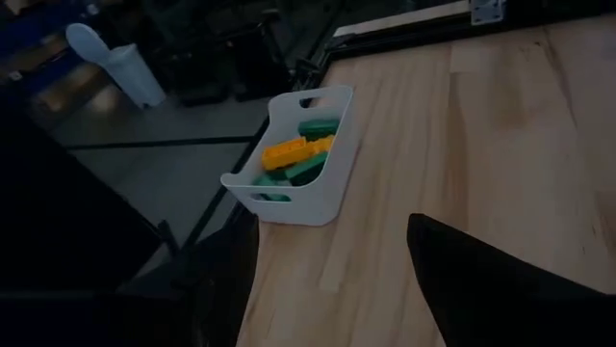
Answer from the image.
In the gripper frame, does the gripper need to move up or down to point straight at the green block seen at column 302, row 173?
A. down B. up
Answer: A. down
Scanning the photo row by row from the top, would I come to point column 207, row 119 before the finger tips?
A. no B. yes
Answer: B. yes
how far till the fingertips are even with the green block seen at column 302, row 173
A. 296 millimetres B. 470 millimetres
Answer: A. 296 millimetres
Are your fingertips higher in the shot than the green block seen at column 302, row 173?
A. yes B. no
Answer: B. no
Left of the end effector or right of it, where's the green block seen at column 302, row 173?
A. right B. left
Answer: B. left
